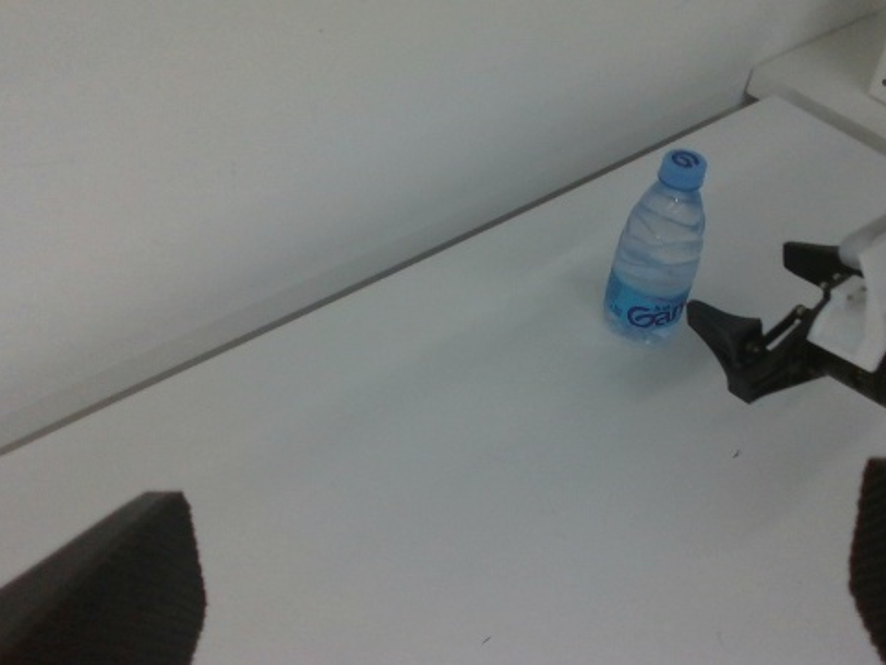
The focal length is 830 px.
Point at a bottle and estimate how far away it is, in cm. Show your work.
Position in the image: (658, 255)
Edges: (622, 231), (699, 257)
Size in the image = √((699 − 622)² + (257 − 231)²) = 81 px
Actual size ≈ 6.1 cm
Depth = focal length × actual size ÷ size in the image = 830 × 6.1 ÷ 81 = 62.5 cm
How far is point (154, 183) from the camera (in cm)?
59.6
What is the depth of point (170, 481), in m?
0.58
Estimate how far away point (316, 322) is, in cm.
69.9
